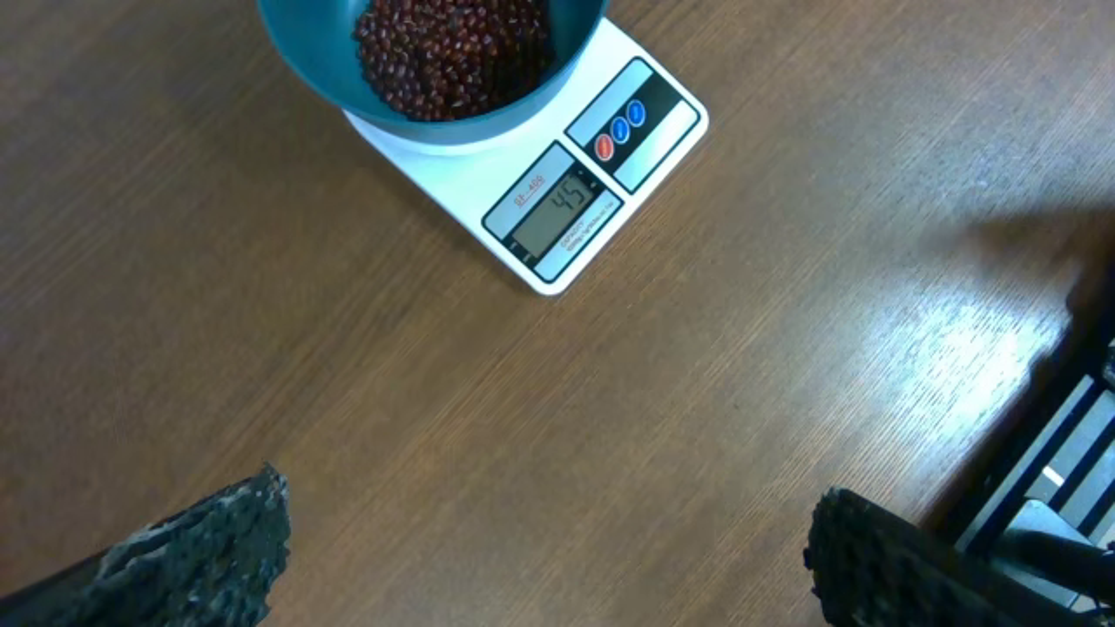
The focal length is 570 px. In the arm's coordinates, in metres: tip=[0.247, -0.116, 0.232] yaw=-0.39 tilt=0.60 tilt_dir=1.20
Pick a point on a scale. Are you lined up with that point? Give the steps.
Scale: pixel (584, 175)
Going straight down, the gripper lands at: (561, 430)
Offset right in the image ≈ 0.012 m
Offset up in the image ≈ 0.150 m
Image right, in the arm's axes = (cos(yaw), sin(yaw)) = (cos(-0.39), sin(-0.39)) = (0.925, -0.380)
Image up, in the arm's axes = (-sin(yaw), cos(yaw)) = (0.380, 0.925)
Move = offset right × image right + offset up × image up = 0.012 × (0.925, -0.380) + 0.150 × (0.380, 0.925) = (0.068, 0.134) m
Goal = tip + move = (0.247, -0.116) + (0.068, 0.134) = (0.315, 0.018) m
Length of the move = √(0.068² + 0.134²) = 0.150 m
Lined up (within 0.02 m)? 0.150 ≥ 0.02, so no
